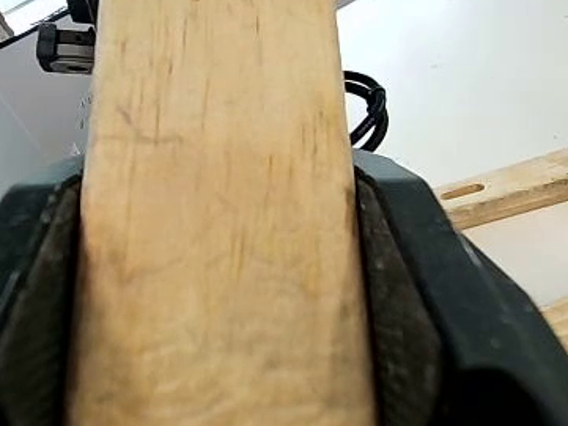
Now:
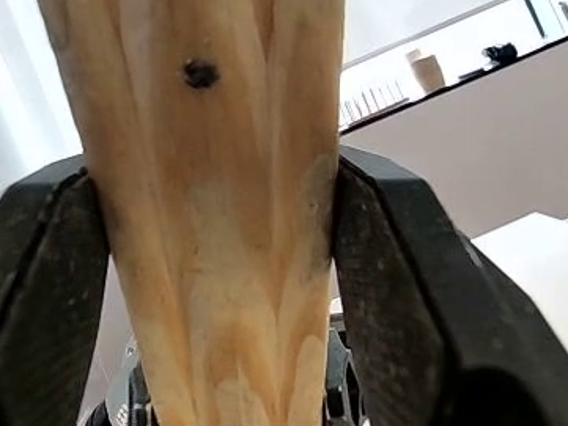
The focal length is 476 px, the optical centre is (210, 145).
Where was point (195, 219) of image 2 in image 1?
moved
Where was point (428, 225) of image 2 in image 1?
on the gripper
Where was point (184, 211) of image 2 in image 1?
moved
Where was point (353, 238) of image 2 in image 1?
on the gripper
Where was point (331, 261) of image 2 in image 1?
on the gripper
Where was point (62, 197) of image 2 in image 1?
on the gripper
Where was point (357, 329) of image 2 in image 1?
on the gripper
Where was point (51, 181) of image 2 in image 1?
on the gripper
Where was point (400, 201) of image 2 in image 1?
on the gripper
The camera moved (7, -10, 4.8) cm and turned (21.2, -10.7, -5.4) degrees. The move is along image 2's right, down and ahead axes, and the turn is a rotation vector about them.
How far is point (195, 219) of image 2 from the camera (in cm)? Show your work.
In image 1: it moved, so can't triangulate
Estimated depth ≈ 7.9 cm
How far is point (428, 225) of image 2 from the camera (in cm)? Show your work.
In image 1: it moves with the camera, so can't triangulate
Estimated depth ≈ 6.5 cm
